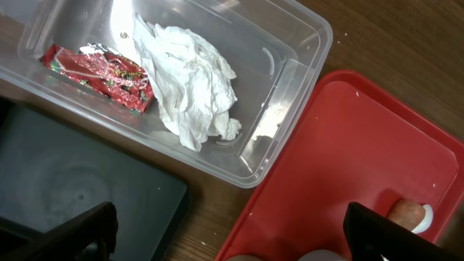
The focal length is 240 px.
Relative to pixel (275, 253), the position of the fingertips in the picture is higher.
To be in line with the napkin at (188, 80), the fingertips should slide 4.8 centimeters left.
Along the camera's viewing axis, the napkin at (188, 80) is 26.4 centimeters out.
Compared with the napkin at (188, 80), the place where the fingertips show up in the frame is lower.
